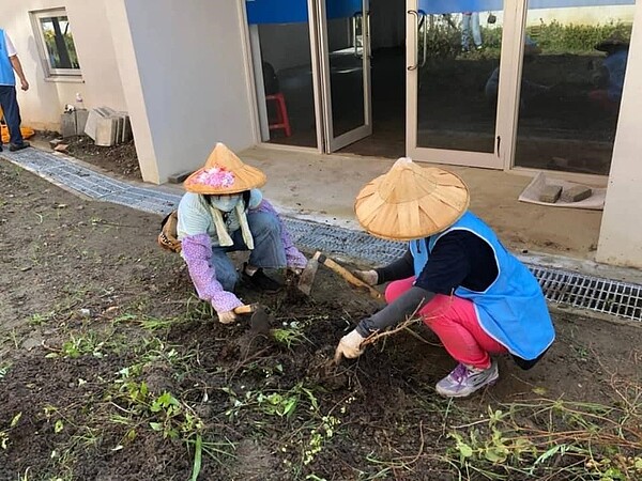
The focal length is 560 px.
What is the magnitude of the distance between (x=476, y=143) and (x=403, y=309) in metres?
2.94

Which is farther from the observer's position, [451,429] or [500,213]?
[500,213]

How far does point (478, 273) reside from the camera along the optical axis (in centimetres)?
194

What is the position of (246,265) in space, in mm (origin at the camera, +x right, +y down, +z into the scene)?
(-394, 133, 2965)

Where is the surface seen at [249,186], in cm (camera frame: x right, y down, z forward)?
(-31, -24, 244)

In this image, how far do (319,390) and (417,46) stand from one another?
3182mm

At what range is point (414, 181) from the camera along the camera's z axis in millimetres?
1889

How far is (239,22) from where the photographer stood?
5.22 meters

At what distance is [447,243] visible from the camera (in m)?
1.87

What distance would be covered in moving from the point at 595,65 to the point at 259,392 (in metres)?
3.26

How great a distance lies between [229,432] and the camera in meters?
1.96

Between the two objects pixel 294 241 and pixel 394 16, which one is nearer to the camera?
pixel 294 241

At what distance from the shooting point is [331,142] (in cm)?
524

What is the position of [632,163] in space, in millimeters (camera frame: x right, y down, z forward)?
(1545, -384, 2770)

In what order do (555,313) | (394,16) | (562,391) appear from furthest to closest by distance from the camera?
1. (394,16)
2. (555,313)
3. (562,391)

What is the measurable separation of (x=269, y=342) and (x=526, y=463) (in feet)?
3.47

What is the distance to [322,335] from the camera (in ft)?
7.92

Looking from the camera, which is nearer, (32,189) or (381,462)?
(381,462)

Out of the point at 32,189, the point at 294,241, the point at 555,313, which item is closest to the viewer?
the point at 555,313

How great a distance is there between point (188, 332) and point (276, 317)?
0.40m

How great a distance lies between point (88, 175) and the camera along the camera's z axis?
203 inches

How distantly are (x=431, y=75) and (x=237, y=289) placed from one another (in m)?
2.55

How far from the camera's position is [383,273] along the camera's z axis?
7.61 feet
